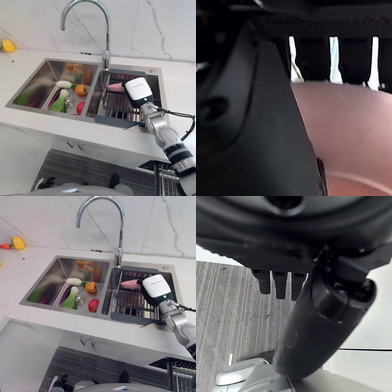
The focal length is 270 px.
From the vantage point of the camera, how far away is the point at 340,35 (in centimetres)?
9.9

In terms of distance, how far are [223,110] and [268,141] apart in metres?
0.013

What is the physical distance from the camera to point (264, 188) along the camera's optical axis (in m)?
0.061

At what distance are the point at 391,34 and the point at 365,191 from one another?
65mm

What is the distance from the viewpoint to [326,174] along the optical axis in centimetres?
11.1

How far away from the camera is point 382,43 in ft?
0.391

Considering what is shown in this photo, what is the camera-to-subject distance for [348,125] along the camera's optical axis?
11.2 cm

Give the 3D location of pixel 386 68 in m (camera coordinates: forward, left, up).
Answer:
(0.127, -0.045, 0.014)

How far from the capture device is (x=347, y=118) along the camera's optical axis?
11.3 centimetres

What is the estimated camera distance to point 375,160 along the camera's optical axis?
10.8 centimetres

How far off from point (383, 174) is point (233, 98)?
0.079 m

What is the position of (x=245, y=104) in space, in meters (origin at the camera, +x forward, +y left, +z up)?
(0.056, 0.009, -0.001)

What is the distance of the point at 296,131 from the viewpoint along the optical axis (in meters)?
0.076

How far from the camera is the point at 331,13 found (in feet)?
0.198

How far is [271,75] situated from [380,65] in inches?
3.12

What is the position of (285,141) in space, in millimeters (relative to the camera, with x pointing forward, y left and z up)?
(68, 2, -10)

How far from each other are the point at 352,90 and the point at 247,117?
0.232 feet

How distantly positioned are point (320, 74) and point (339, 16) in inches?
2.90
